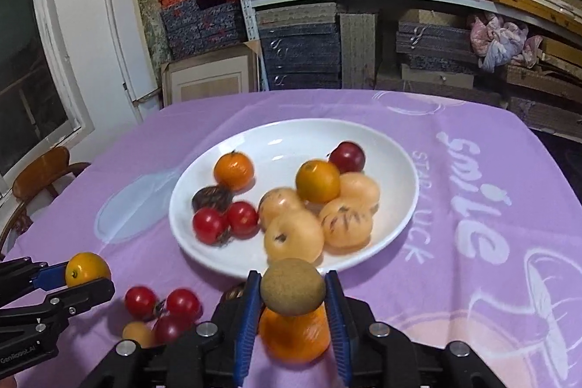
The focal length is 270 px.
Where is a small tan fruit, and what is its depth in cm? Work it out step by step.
Location: (292, 287)
Edge pixels: (292, 258), (292, 315)
Size in pixels = 315 - 258 = 57 px
Actual size: about 2.6 cm
Depth = focal length * actual size / size in pixels = 270 * 2.6 / 57 = 12.3 cm
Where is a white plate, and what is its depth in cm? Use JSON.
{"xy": [277, 149], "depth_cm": 35.2}
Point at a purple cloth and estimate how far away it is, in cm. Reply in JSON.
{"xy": [498, 263], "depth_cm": 18.8}
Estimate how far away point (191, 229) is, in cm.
24.4
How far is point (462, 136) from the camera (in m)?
0.35
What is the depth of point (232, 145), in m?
0.34
